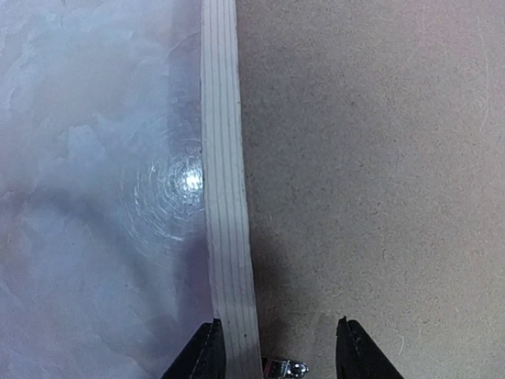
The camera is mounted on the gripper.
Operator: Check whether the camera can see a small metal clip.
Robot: yes
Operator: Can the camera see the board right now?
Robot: yes
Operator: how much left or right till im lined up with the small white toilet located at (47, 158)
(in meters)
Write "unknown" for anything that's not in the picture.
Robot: unknown
